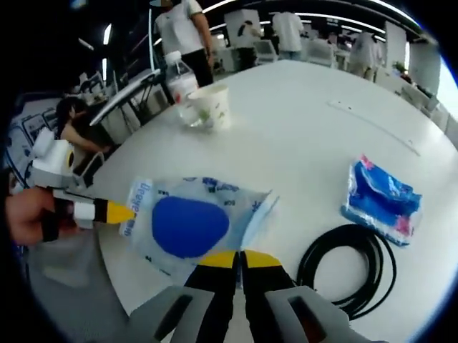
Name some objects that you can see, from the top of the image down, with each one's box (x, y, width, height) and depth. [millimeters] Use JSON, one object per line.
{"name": "clear plastic bottle", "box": [165, 51, 33, 73], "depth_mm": 231}
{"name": "white paper cup", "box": [188, 84, 42, 46], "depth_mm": 229}
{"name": "blue plastic packet", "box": [120, 177, 158, 107], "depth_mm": 171}
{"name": "blue oval object", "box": [152, 197, 78, 61], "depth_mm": 165}

